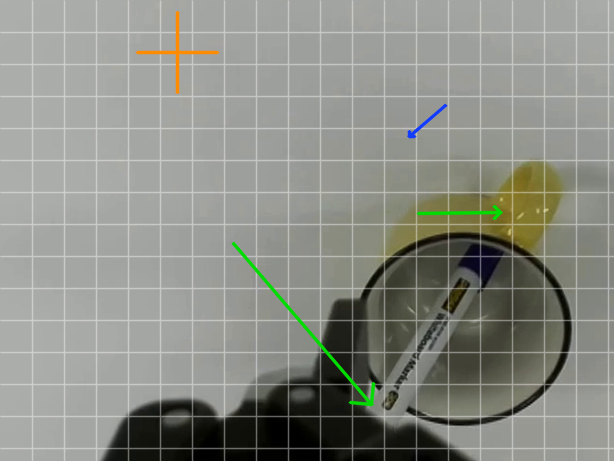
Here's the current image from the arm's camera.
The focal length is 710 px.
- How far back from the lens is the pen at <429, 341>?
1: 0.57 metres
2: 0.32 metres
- 2
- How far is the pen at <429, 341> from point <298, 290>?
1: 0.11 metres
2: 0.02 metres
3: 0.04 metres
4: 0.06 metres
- 1
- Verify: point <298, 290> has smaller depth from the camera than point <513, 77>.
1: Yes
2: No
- 2
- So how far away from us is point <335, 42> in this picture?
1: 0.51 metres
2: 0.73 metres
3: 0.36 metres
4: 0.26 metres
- 3
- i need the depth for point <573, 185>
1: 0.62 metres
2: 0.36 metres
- 2
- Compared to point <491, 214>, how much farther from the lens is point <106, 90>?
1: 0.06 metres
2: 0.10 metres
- 1
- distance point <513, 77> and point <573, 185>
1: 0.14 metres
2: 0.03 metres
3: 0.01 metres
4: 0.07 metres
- 4
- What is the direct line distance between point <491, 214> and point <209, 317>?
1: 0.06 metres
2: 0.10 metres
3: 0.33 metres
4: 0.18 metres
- 4
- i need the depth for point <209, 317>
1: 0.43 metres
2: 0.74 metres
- 1
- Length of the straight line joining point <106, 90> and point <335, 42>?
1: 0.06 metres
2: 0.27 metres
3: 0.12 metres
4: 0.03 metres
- 3
